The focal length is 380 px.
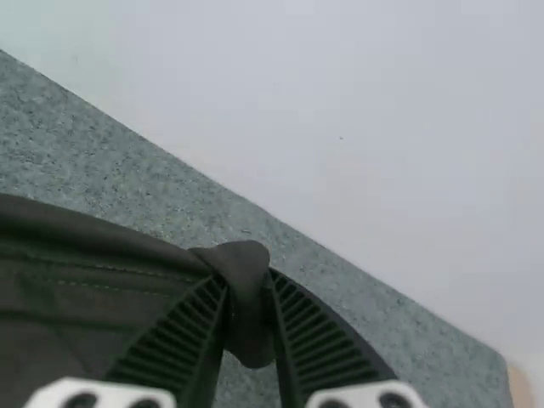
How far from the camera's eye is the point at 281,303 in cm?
11.0

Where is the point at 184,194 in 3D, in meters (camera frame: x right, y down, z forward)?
(-0.095, -0.010, 0.382)

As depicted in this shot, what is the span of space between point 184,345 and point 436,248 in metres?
0.351

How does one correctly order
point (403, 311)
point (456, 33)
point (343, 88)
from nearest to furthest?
1. point (456, 33)
2. point (343, 88)
3. point (403, 311)

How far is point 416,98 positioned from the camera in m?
0.301

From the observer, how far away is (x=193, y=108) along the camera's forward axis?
36.1cm

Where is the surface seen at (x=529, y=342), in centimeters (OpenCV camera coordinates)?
(28.7, 15.8, 44.1)

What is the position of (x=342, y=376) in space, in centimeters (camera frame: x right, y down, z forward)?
(1.3, 3.7, 8.2)

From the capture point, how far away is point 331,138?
343mm

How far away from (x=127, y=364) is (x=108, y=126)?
0.344 meters

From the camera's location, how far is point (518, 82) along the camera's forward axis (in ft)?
0.897

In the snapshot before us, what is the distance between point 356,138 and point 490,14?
129mm

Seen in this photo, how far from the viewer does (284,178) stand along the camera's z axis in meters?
0.386

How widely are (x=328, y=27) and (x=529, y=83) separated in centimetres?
14.9

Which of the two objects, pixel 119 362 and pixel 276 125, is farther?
pixel 276 125

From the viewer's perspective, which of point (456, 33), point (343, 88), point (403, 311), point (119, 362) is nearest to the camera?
point (119, 362)

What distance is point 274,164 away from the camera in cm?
37.8

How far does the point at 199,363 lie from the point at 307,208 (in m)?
0.320

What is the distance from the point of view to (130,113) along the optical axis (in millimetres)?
379

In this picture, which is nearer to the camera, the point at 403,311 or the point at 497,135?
the point at 497,135

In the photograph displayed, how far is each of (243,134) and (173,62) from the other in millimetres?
87

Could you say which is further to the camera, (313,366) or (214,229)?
(214,229)

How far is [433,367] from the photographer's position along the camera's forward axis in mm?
413
